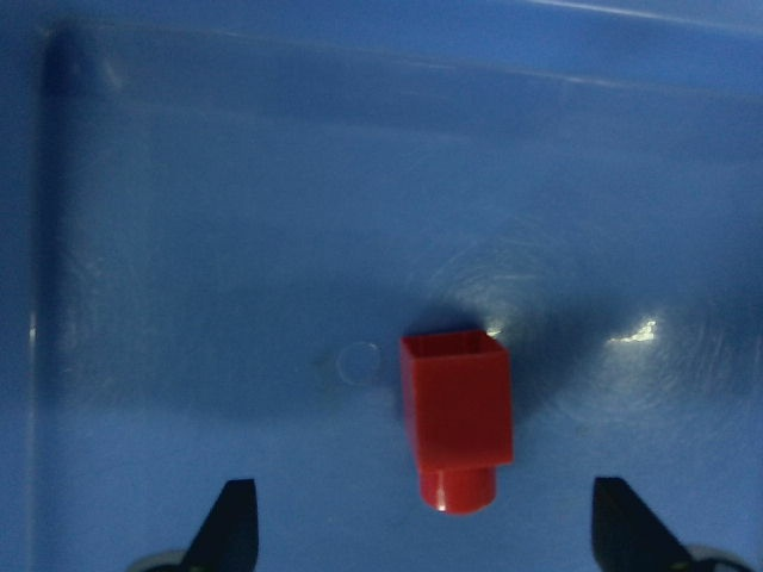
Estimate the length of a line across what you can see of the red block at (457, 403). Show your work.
Real span ~ 6.1 cm
Opposite edges: (453, 333), (465, 512)
Span in the image = sqrt((465 - 453)**2 + (512 - 333)**2) = 179 px
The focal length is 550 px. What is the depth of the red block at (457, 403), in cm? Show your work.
Depth = focal length * real span / span in the image = 550 * 6.1 / 179 = 18.7 cm
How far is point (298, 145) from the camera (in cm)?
19.1
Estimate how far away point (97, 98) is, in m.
0.181
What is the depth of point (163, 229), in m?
0.190
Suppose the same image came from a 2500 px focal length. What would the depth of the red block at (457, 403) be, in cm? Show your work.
Depth = focal length * real span / span in the image = 2500 * 6.1 / 179 = 85.2 cm
